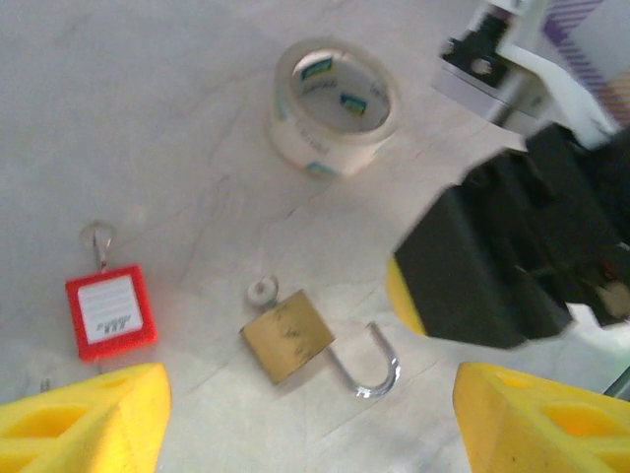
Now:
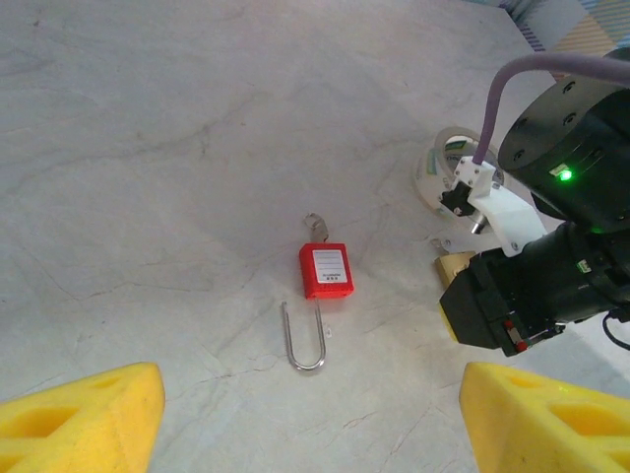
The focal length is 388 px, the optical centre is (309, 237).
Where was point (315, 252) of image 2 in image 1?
[83, 292]
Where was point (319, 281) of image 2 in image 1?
[90, 338]
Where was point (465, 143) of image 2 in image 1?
[331, 61]
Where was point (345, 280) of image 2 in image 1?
[138, 324]
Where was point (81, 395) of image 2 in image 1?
on the gripper
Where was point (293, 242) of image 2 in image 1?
[66, 275]
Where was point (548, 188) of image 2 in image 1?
moved
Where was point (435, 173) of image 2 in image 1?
[284, 118]
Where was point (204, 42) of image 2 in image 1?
out of view
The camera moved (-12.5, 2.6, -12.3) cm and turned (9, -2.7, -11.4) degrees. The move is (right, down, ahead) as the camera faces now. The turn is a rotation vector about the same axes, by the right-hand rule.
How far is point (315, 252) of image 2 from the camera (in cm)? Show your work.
Match in image 1: (83, 292)
Lens distortion: small
Corrected for the turn = (83, 292) rotated by (-9, 2.7, 11.4) degrees = (89, 309)
Parallax in x = 89 - 315 = -226 px
Pixels from centre = 89 - 309 = -220 px
Depth = (focal length × move right - pixels from centre × move ahead) / parallax = (388 × (-12.5) - (-220) × (-12.3)) / (-226) = (-4850 - 2706) / (-226) = -7556 / (-226) = 33.4 cm
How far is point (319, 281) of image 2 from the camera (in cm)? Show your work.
Match in image 1: (90, 338)
Lens distortion: small
Corrected for the turn = (90, 338) rotated by (-9, 2.7, 11.4) degrees = (82, 357)
Parallax in x = 82 - 319 = -237 px
Pixels from centre = 82 - 309 = -227 px
Depth = (focal length × move right - pixels from centre × move ahead) / parallax = (388 × (-12.5) - (-227) × (-12.3)) / (-237) = (-4850 - 2792.1) / (-237) = -7642.1 / (-237) = 32.2 cm
